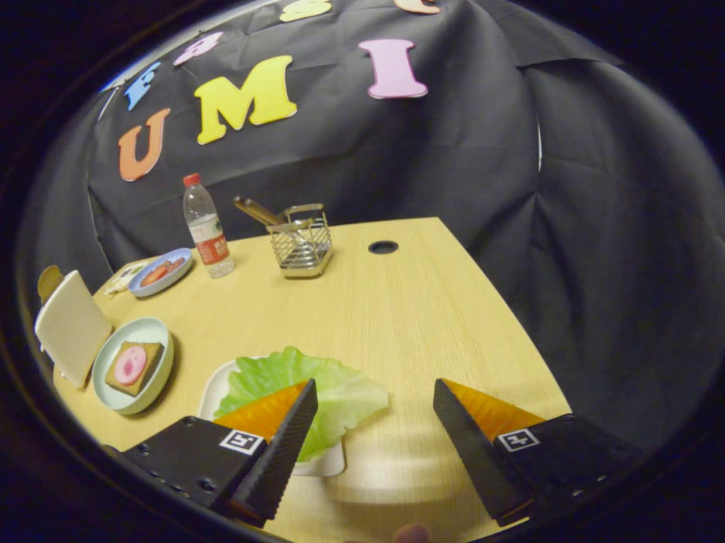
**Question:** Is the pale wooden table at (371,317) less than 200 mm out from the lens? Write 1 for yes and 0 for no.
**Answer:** 0

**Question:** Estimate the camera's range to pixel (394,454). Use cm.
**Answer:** 12.9 cm, roughly.

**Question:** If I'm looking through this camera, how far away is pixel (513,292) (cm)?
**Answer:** Depth: 73.2 cm.

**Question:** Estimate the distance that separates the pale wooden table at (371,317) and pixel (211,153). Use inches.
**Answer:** roughly 30.9 in

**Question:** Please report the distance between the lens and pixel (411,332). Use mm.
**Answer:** About 258 mm.

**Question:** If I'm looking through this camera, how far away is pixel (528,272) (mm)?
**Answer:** It's roughly 652 mm from the lens.

